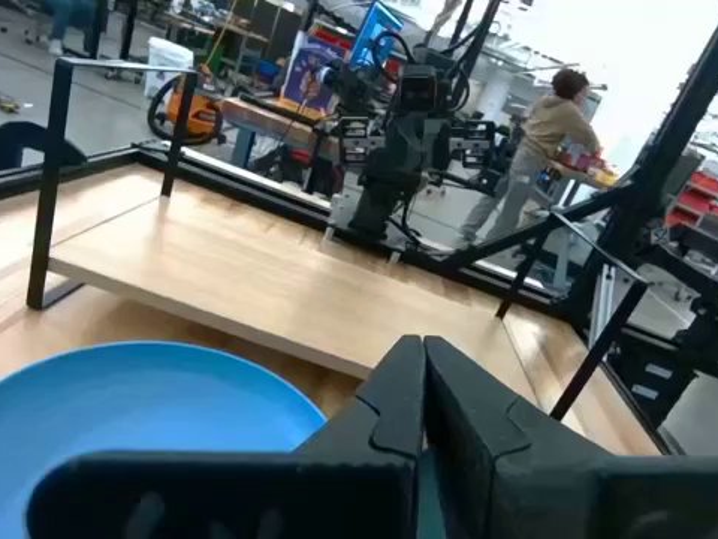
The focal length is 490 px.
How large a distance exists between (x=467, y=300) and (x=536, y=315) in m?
0.126

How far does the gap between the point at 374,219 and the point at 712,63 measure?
50.5cm

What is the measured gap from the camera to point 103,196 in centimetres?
58.0

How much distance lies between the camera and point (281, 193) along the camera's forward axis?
2.593 feet

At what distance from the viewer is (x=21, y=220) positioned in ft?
1.542

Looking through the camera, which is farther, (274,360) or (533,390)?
(533,390)

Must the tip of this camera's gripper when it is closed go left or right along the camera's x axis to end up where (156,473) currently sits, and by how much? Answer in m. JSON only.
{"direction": "left", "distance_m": 0.030}

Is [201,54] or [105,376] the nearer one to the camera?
[105,376]

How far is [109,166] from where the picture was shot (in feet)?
2.186

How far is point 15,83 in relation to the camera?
11.813 ft

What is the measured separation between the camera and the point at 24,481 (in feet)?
0.789

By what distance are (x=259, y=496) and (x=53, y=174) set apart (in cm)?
36.5

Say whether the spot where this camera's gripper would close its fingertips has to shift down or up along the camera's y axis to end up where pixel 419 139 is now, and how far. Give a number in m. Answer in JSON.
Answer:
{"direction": "up", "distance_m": 0.175}

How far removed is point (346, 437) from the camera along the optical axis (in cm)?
6.2

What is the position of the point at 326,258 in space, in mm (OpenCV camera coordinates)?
(-34, -12, 532)

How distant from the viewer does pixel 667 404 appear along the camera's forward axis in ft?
2.556

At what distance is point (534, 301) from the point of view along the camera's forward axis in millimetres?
755

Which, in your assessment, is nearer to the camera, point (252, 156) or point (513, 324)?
point (513, 324)

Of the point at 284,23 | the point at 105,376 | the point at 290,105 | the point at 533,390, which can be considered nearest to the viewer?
the point at 105,376

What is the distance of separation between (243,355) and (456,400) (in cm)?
34.7

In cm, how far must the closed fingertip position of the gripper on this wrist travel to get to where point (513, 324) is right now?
59.7

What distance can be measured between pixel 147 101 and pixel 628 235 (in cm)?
484.4

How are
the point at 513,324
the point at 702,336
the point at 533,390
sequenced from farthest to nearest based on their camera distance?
the point at 702,336
the point at 513,324
the point at 533,390

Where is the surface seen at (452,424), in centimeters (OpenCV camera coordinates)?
(1.5, 2.5, 7.7)

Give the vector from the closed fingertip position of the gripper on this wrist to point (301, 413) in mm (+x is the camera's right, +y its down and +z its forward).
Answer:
(-54, 76, 215)

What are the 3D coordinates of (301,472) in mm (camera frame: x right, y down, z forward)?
(-4, 14, 34)

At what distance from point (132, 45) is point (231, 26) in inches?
41.27
